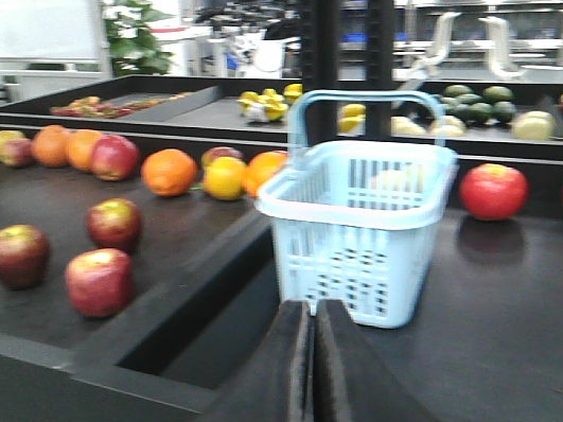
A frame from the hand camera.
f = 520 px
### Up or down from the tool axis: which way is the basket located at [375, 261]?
down

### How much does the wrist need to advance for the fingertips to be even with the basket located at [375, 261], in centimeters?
39 centimeters

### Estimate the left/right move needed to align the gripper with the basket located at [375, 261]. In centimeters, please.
right by 7 centimeters

